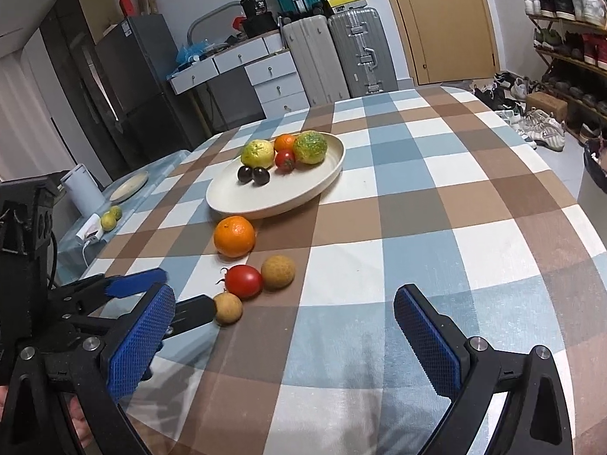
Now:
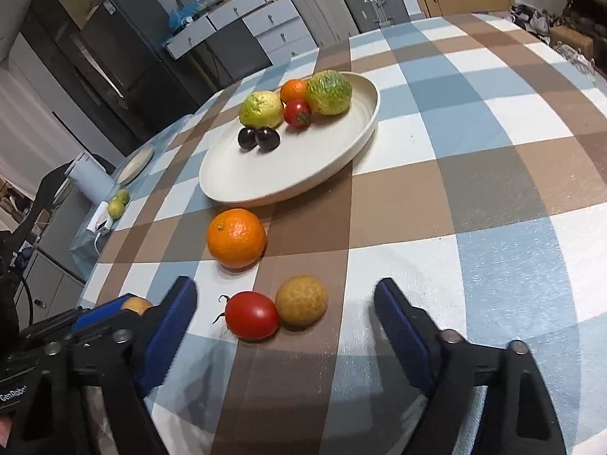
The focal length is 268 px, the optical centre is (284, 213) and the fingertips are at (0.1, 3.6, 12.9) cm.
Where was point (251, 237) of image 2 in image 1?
[246, 234]
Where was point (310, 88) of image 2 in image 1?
[297, 142]
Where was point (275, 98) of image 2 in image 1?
[270, 146]
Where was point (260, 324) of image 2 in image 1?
[250, 285]
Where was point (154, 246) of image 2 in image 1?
[158, 246]
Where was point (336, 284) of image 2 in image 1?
[301, 267]
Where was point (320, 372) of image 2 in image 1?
[287, 317]
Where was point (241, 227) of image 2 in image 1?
[240, 226]
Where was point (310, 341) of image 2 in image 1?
[281, 299]
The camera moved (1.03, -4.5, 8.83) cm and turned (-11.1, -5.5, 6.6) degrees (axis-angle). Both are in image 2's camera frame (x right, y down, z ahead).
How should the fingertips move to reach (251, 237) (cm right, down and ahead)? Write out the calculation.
Match in image 1: (246, 234)
Lens distortion: small
Without the rotation = (246, 234) rotated by (11.1, 5.5, -6.6) degrees = (272, 185)
Parallax in y = 185 − 237 = -52 px
Pixels from centre = 185 − 213 = -28 px
Depth = (focal length × move down − pixels from centre × move ahead) / parallax = (268 × (-4.5) − (-28) × 8.83) / (-52) = (-1206 − (-247.24)) / (-52) = -958.76 / (-52) = 18.4 cm
Right of the camera = (x − centre x) × depth / focal length = (251 − 284) × 18.4 / 268 = -2.3 cm
Down from the camera = (y − centre y) × depth / focal length = (237 − 213) × 18.4 / 268 = 1.6 cm
From the fingertips = (right, down, depth) − fingertips = (-2.3, 1.6, 18.4) − (0.1, 3.6, 12.9) = (-2.4, -2.0, 5.5) cm
Would closing now pinch that exact spot? no
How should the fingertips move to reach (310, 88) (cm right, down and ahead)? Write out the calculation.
Match in image 1: (297, 142)
Lens distortion: small
Without the rotation = (297, 142) rotated by (11.1, 5.5, -6.6) degrees = (313, 79)
Parallax in y = 79 − 88 = -9 px, too small to triangulate
Depth by eye ≈ 24.9 cm
Right of the camera ≈ 2.7 cm
Down from the camera ≈ -12.7 cm
From the fingertips = (right, down, depth) − fingertips = (2.7, -12.7, 24.9) − (0.1, 3.6, 12.9) = (2.6, -16.3, 12.0) cm
Would closing now pinch that exact spot? no
